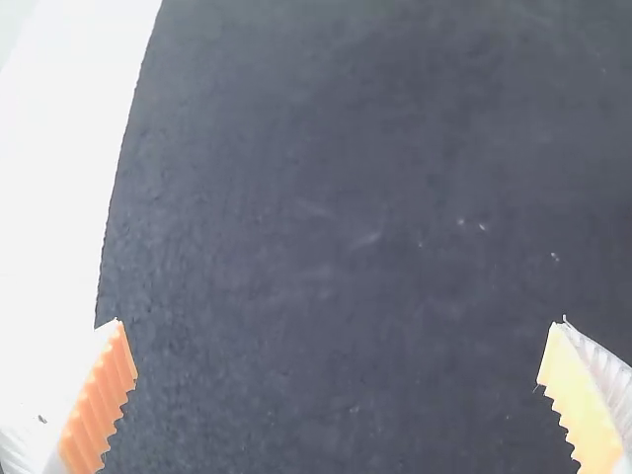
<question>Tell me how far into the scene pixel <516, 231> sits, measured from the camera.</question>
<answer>393 millimetres</answer>
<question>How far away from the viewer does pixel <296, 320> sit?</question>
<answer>375 millimetres</answer>
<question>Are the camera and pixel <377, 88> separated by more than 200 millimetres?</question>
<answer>yes</answer>
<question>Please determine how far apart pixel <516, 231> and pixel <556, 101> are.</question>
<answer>149 millimetres</answer>
